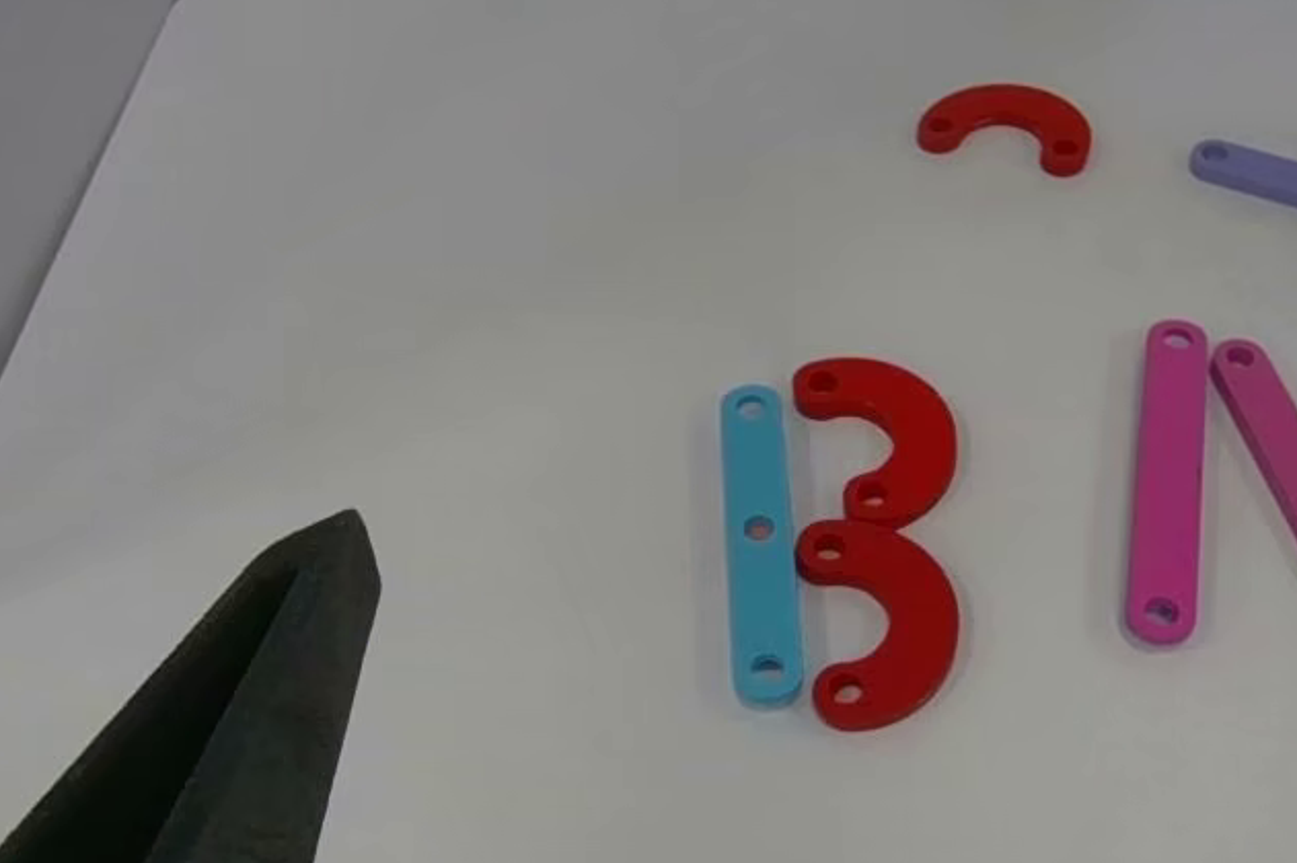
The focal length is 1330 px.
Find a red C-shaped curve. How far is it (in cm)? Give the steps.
Pixel: (979, 107)
Opposite edges: (927, 110), (1091, 140)
Size in pixels = sqrt((1091 - 927)^2 + (140 - 110)^2) = 167 px
Actual size ≈ 6.5 cm
Distance = focal length * actual size / size in pixels = 1330 * 6.5 / 167 = 51.8 cm
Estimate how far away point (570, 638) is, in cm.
39.0
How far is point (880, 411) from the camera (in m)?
0.425
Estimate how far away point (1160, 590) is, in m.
0.374
